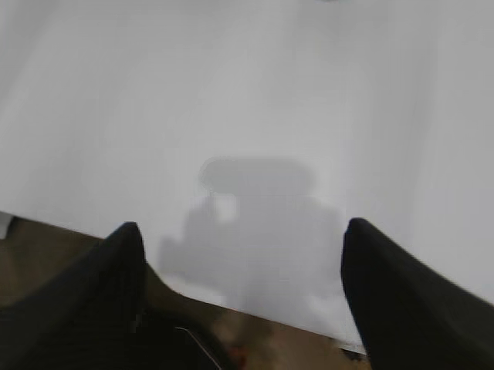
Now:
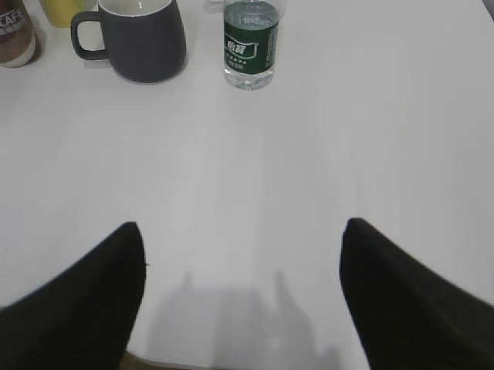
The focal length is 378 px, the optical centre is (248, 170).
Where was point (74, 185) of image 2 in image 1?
[125, 106]
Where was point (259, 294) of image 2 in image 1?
[302, 251]
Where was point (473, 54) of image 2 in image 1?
out of view
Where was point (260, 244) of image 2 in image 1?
[310, 198]
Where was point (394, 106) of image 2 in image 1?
out of view
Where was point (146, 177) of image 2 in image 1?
[197, 106]
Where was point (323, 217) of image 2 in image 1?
[384, 177]
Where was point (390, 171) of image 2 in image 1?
[474, 131]
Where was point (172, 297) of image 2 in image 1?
[216, 239]
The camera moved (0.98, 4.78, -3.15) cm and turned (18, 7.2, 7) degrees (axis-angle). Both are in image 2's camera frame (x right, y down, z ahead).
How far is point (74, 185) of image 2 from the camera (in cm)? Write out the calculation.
Match in image 1: (125, 106)
Lens distortion: small
Without the rotation = (125, 106) rotated by (-18, -7.2, -7) degrees = (69, 245)
Disparity in y = 245 - 185 = 60 px
Pixels from centre = 245 - 170 = 75 px
Depth = (focal length · move down - pixels from centre · move ahead) / disparity = (378 · 4.78 - 75 · (-3.15)) / 60 = (1806.84 - (-236.25)) / 60 = 2043.09 / 60 = 34.1 cm
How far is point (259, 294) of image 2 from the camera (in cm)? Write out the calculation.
Match in image 1: (302, 251)
Lens distortion: small
Without the rotation = (302, 251) rotated by (-18, -7.2, -7) degrees = (276, 381)
Disparity in y = 381 - 294 = 87 px
Pixels from centre = 381 - 170 = 211 px
Depth = (focal length · move down - pixels from centre · move ahead) / disparity = (378 · 4.78 - 211 · (-3.15)) / 87 = (1806.84 - (-664.65)) / 87 = 2471.49 / 87 = 28.4 cm
